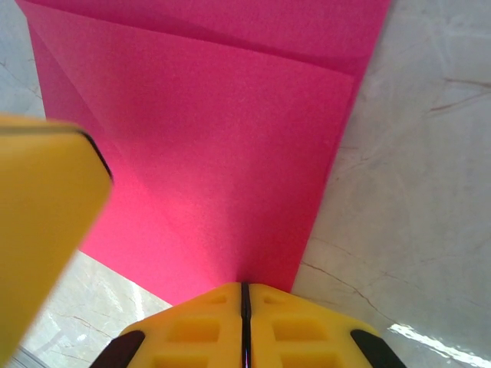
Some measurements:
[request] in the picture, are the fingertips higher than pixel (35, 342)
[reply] Yes.
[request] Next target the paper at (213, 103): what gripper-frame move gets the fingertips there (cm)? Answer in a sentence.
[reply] Relative to the jaws and in their own frame, the paper is 1 centimetre to the left, 6 centimetres up and 0 centimetres forward.
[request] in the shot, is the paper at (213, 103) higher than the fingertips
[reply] Yes.
